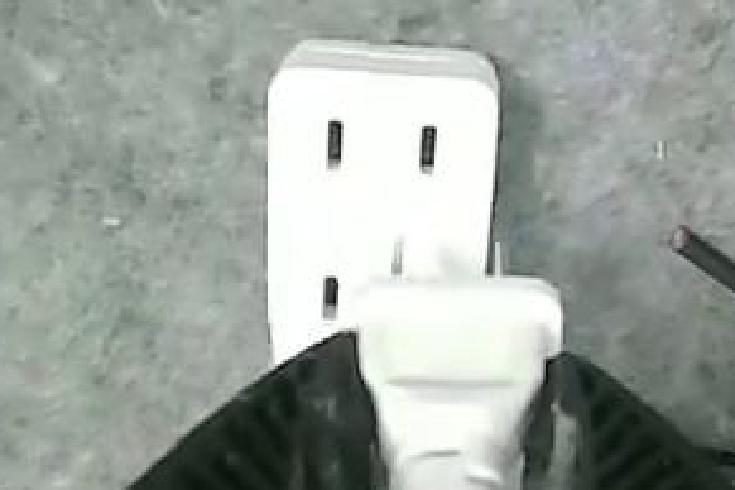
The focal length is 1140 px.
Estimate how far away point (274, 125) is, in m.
0.143
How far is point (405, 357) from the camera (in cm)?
12.6
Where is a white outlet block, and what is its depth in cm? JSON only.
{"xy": [382, 137], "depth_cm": 14.4}
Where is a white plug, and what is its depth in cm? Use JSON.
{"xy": [458, 316], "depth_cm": 12.7}
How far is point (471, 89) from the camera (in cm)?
14.2
